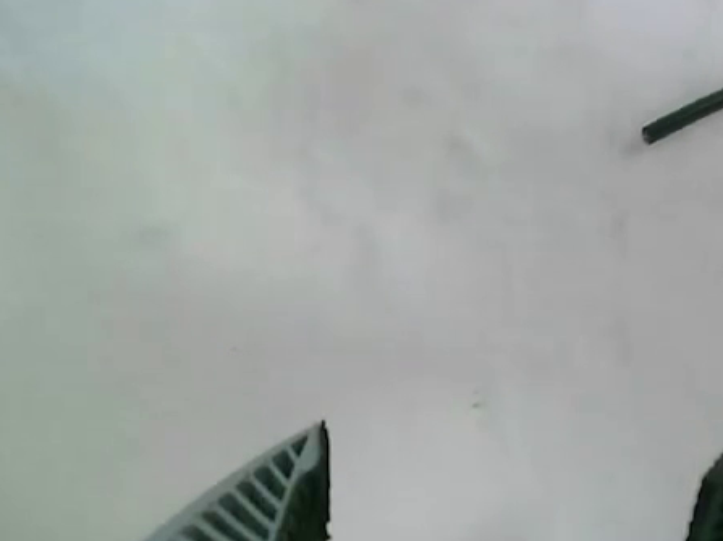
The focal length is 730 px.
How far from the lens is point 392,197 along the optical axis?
0.552 ft

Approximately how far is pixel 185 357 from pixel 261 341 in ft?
0.07

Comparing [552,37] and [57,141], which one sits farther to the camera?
[57,141]

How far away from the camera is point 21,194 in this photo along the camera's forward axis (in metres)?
0.19

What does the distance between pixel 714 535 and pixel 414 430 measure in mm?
75

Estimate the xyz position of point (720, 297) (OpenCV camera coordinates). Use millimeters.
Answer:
(76, 6, 153)

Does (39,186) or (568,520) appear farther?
(39,186)

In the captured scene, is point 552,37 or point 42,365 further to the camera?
point 42,365

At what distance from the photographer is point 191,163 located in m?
0.18

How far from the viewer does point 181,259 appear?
0.588 ft

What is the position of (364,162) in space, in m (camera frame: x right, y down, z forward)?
(0.001, -0.025, 0.170)

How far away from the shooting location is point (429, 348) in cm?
16.6

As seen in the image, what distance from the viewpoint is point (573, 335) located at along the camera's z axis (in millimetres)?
160

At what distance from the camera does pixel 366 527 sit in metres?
0.17

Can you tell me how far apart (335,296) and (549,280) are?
4.9 centimetres

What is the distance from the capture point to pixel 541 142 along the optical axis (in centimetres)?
16.1

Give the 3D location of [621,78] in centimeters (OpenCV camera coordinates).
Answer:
(5.5, -4.1, 15.8)

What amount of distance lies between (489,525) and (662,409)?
4.6 centimetres

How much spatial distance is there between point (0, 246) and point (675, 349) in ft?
0.54

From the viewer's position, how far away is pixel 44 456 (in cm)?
18.7

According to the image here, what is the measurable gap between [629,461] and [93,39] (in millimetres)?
161
